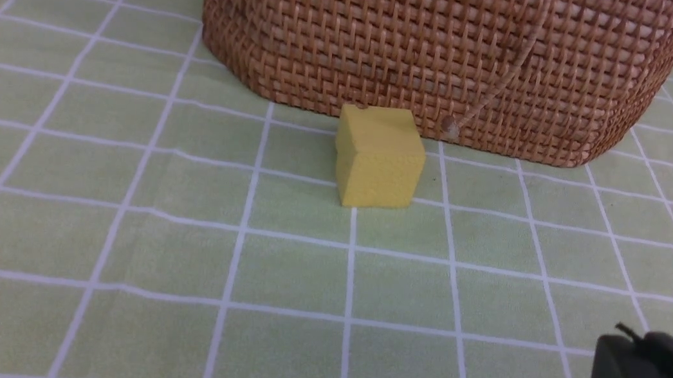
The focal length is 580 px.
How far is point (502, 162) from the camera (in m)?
0.338
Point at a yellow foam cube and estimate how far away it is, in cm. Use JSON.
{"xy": [379, 157], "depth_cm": 25.6}
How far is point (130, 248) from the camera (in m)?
0.226
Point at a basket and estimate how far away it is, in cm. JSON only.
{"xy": [456, 61], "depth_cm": 28.9}
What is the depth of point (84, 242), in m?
0.222
